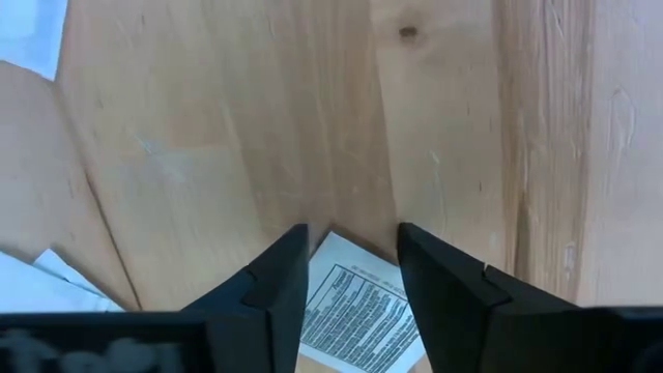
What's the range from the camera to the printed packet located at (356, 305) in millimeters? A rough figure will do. about 112 millimetres
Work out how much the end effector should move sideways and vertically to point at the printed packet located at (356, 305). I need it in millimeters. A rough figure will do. left by 2 millimetres, down by 21 millimetres
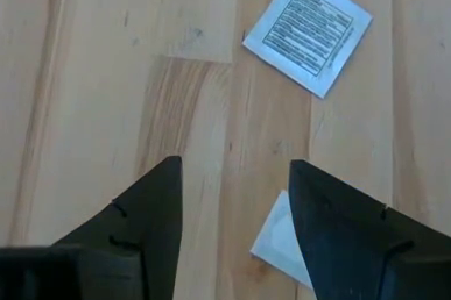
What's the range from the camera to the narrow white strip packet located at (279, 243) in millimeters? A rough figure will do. about 183 millimetres
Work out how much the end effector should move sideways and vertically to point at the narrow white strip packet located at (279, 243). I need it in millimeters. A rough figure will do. right by 25 millimetres, down by 68 millimetres
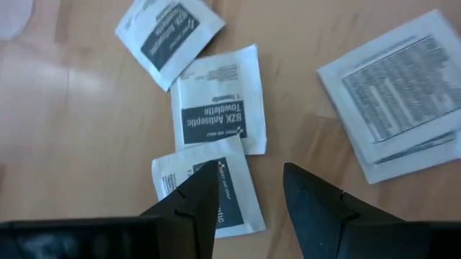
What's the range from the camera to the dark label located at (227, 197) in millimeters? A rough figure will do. about 125 millimetres
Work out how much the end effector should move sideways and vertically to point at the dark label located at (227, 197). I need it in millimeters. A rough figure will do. left by 13 millimetres, down by 21 millimetres
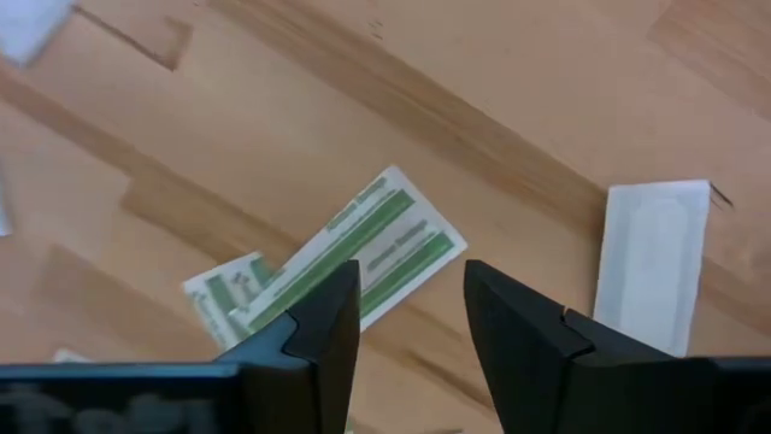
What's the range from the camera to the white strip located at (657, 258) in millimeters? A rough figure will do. about 133 millimetres
